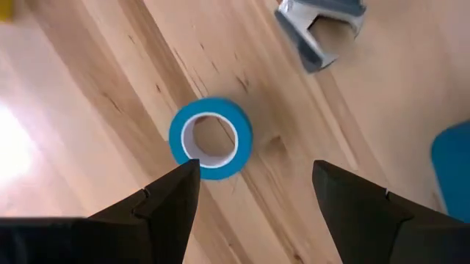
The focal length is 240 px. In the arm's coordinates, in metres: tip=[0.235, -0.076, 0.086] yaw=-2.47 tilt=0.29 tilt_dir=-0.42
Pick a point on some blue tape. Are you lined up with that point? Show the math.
Blue tape: pixel (210, 138)
Spot straight below the gripper: (263, 147)
Gap right in the picture ≈ -0.044 m
Gap up in the picture ≈ 0.007 m
Picture right, in the arm's axes = (cos(yaw), sin(yaw)) = (cos(-2.47), sin(-2.47)) = (-0.783, -0.622)
Picture up, in the arm's axes = (-sin(yaw), cos(yaw)) = (0.622, -0.783)
Move = gap right × picture right + gap up × picture up = -0.044 × (-0.783, -0.622) + 0.007 × (0.622, -0.783) = (0.039, 0.022) m
Target = tip + move = (0.235, -0.076) + (0.039, 0.022) = (0.274, -0.054) m
Distance to move = √(0.039² + 0.022²) = 0.045 m
Lined up (within 0.02 m)? 0.045 ≥ 0.02, so no
